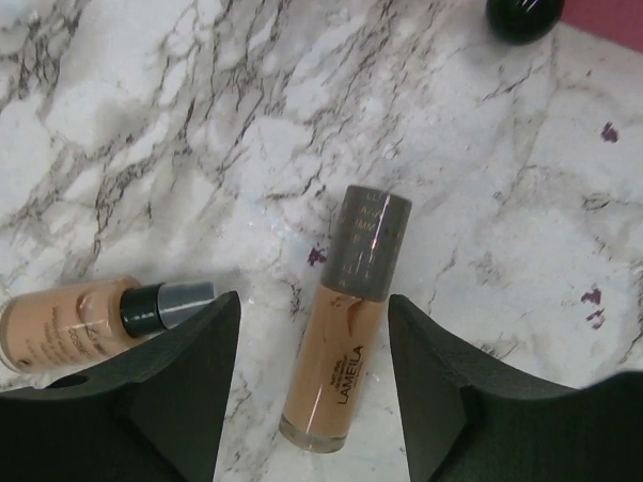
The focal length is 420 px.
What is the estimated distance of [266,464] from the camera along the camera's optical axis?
0.688 feet

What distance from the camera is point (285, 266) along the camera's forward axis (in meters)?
0.206

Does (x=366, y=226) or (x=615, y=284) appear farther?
(x=615, y=284)

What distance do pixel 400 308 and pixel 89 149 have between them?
175 millimetres

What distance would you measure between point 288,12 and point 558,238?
170 millimetres

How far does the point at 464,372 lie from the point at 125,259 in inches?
7.19

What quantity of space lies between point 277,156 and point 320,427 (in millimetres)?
126

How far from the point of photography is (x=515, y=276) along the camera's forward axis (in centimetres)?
20.1

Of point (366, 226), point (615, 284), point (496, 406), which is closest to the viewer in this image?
point (496, 406)

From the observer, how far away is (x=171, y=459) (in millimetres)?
86

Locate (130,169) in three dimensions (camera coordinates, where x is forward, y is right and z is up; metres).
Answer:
(0.209, -0.094, 0.035)

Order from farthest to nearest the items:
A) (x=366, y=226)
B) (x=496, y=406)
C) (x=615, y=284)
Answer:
(x=615, y=284)
(x=366, y=226)
(x=496, y=406)

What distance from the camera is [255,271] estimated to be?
0.207 metres

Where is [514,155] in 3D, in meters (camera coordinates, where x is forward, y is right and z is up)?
(0.199, 0.093, 0.041)

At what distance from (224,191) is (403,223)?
0.289ft

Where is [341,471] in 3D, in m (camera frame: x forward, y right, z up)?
(0.208, 0.010, -0.117)

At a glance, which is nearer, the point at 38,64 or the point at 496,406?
the point at 496,406

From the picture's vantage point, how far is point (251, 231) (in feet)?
0.678

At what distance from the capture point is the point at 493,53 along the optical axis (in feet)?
0.651

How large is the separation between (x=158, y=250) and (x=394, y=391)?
13.7cm

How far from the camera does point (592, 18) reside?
196 millimetres

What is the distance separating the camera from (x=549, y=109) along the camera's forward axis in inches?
7.80
